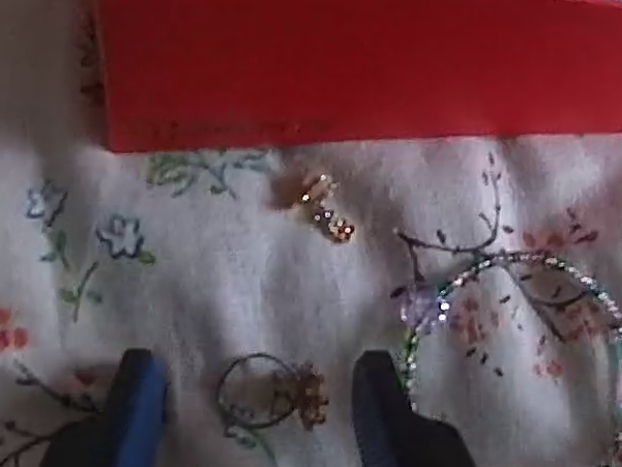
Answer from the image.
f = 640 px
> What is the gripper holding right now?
The gripper isn't holding anything; its jaws are open on either side of a ring.
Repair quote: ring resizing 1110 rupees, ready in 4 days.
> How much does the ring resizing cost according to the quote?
The ring resizing costs 1110 rupees.
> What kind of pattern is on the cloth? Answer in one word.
Floral
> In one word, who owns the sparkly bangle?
Unknown
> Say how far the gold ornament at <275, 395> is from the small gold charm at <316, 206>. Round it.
4cm
